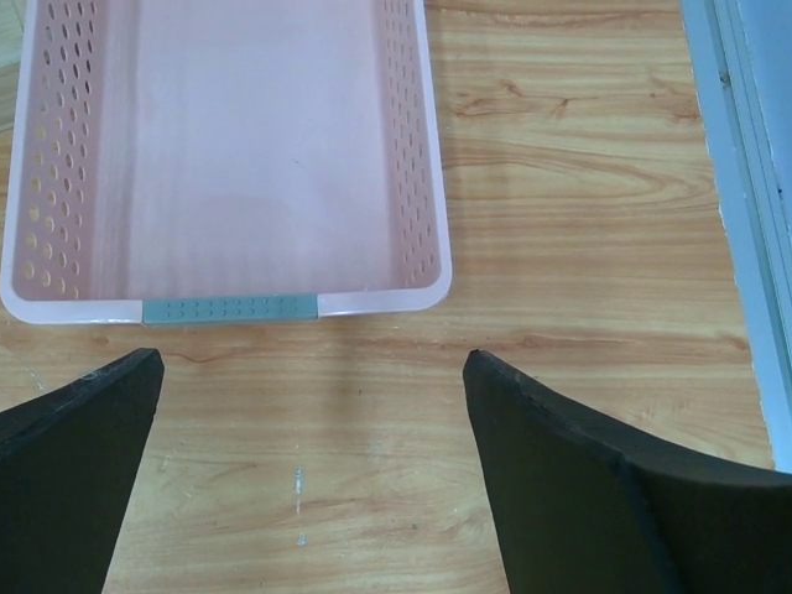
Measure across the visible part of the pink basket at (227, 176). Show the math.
Actual span ≈ 20.7 cm
Edges: (12, 162), (439, 162)
Apparent span = 439 − 12 = 427 px
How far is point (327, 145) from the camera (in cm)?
35.5
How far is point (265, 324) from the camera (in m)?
0.326
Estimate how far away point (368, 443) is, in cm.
31.2
